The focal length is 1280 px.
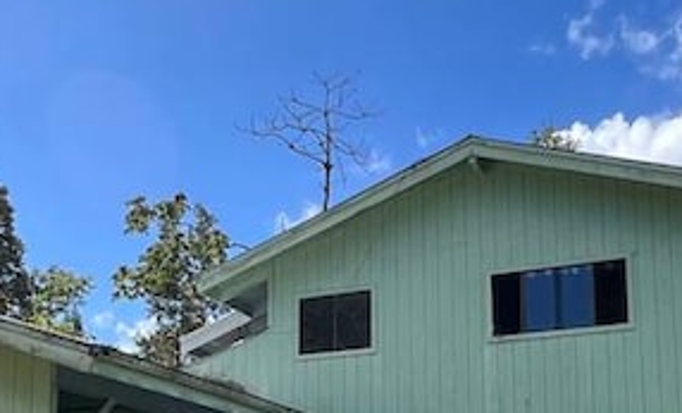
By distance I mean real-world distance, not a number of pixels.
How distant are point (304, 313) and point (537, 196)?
3.71 meters

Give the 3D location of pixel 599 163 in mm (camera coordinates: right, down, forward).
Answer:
(3248, -530, 16348)

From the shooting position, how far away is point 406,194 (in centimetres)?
1789

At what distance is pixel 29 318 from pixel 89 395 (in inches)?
1063

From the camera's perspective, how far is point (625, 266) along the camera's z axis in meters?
16.3

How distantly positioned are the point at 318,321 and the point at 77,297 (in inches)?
959

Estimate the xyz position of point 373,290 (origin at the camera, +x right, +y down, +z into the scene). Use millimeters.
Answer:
(443, 1160, 17761)

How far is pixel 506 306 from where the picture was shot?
16.9 meters

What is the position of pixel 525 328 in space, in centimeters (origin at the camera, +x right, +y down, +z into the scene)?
(240, 159, 1674)

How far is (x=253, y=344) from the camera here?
60.7 feet

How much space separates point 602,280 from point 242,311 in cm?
648

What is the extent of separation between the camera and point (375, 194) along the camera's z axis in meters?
17.9

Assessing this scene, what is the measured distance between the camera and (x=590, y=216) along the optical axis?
1673 cm

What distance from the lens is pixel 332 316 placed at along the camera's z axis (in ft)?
59.2

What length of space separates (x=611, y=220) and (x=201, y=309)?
2407cm

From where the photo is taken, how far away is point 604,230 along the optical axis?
1657 cm

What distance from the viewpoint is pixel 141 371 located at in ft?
37.6
